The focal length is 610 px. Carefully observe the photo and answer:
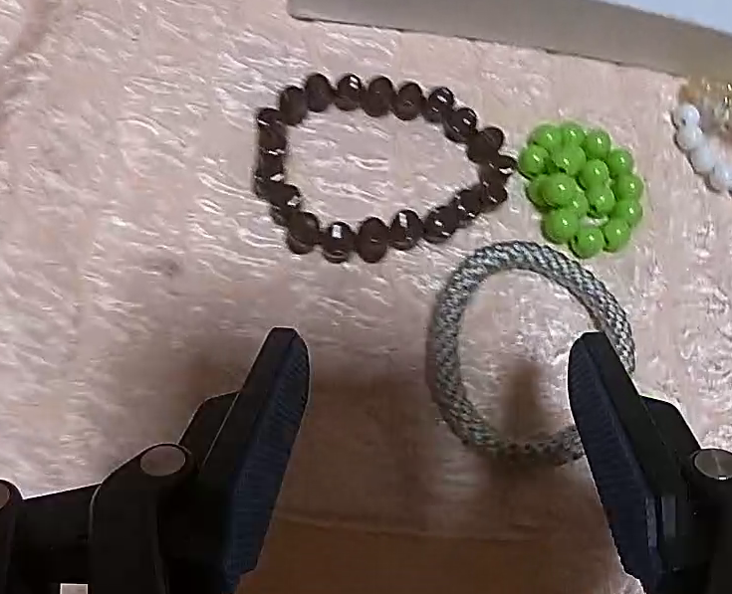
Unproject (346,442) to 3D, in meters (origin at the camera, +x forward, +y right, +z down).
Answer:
(0.142, -0.005, 0.034)

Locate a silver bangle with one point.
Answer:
[529, 352]

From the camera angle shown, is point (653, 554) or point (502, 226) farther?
point (502, 226)

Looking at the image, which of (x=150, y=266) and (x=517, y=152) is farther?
(x=517, y=152)

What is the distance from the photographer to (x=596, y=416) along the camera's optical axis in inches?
3.85

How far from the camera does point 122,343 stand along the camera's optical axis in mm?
143

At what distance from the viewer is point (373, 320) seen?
0.153 m

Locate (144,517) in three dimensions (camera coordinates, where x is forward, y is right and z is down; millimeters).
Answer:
(72, -29, 29)

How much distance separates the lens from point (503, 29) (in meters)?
0.186

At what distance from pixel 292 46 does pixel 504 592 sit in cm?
16.7

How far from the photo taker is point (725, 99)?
0.186 metres

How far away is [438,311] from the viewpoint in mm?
156

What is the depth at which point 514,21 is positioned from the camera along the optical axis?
0.182 metres

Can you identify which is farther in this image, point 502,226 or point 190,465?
point 502,226

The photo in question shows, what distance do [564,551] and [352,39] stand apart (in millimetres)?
163

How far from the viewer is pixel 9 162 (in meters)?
0.155

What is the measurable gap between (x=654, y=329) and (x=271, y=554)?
118mm

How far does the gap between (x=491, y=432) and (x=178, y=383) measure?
0.249 ft
